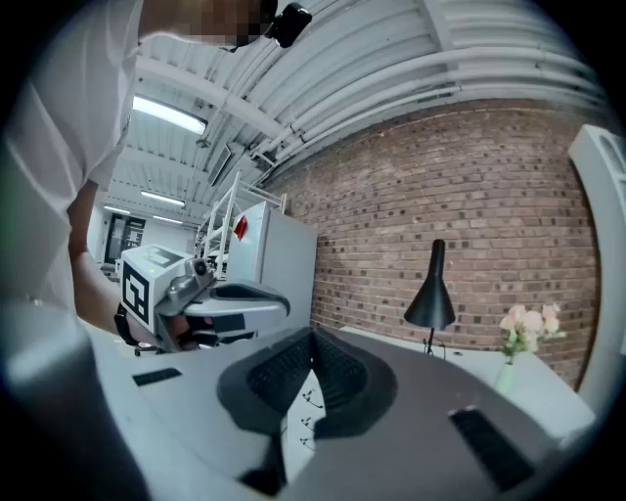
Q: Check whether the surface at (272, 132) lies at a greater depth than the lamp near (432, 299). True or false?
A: true
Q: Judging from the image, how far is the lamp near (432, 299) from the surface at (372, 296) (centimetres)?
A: The actual distance between the lamp near (432, 299) and the surface at (372, 296) is close to 64.9 cm.
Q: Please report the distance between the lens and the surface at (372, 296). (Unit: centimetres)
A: From the viewpoint of this photo, the surface at (372, 296) is 93.3 cm away.
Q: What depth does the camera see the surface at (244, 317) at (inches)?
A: The camera sees the surface at (244, 317) at a depth of 5.2 in.
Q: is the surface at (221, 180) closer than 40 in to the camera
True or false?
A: false
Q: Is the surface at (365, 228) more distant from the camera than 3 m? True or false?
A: false
